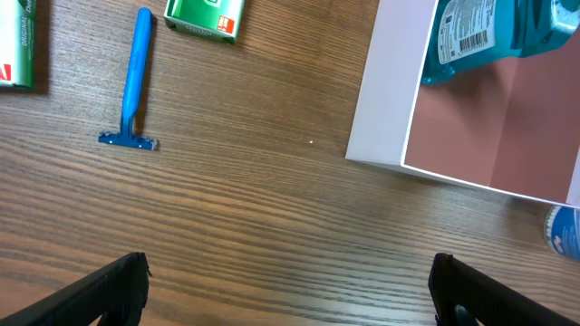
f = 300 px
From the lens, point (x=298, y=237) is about 28.9 centimetres away.
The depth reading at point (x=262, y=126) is 27.4 centimetres.
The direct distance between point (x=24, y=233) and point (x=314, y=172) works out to 24.7 centimetres.
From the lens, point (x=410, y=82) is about 21.5 centimetres away.
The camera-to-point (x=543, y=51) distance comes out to 19.5 centimetres.
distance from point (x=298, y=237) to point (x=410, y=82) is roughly 17.1 centimetres
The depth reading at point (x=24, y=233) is 23.3 centimetres.
